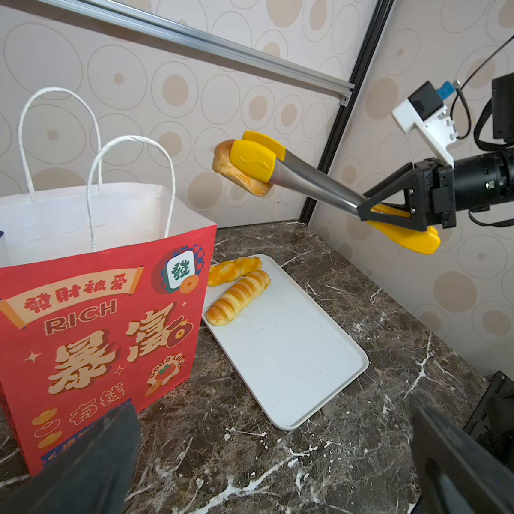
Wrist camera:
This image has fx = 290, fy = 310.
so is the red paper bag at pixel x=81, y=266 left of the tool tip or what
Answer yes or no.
yes
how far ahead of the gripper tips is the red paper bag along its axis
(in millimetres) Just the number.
133
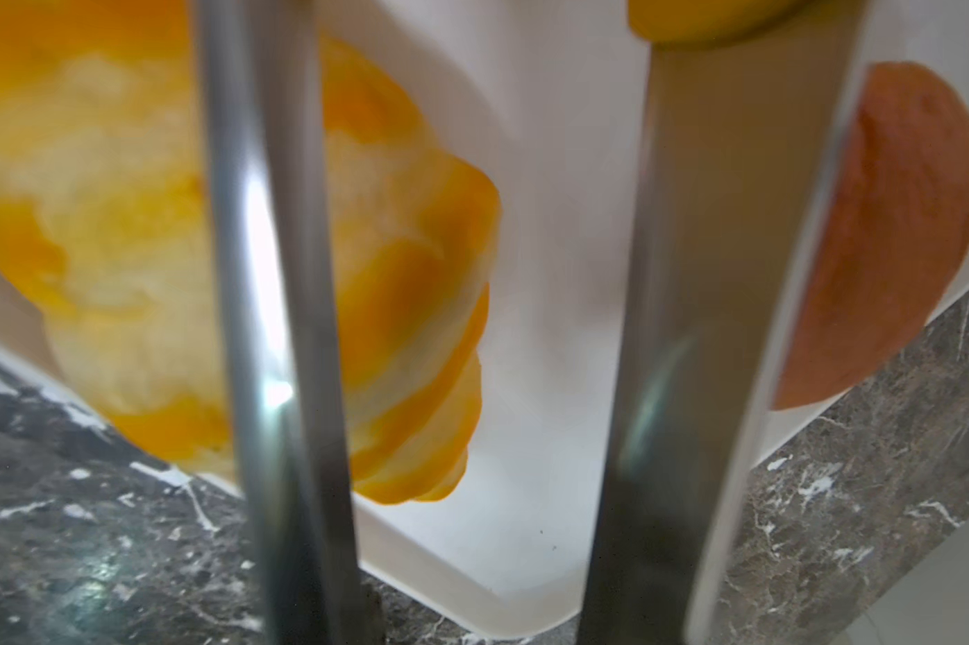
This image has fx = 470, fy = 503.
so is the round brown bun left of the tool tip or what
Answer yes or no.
no
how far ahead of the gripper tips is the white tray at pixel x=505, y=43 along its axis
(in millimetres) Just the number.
59
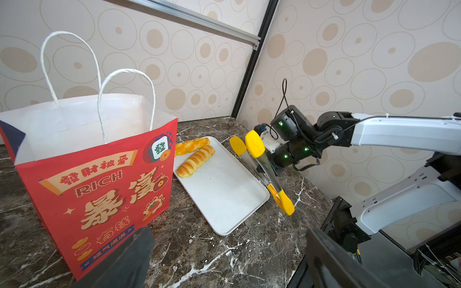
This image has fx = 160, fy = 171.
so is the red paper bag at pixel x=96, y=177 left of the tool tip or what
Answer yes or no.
yes
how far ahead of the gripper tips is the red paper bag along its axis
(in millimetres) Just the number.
118
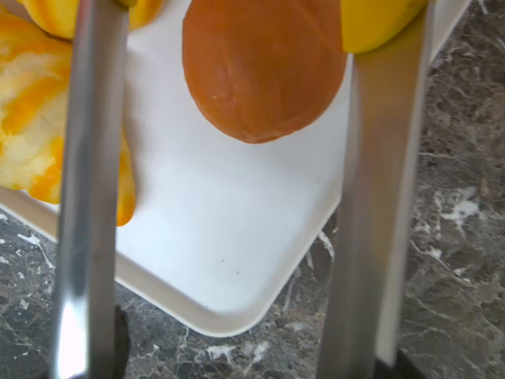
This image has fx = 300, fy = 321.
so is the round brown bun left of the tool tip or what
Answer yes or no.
no
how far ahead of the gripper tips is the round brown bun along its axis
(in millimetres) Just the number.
89
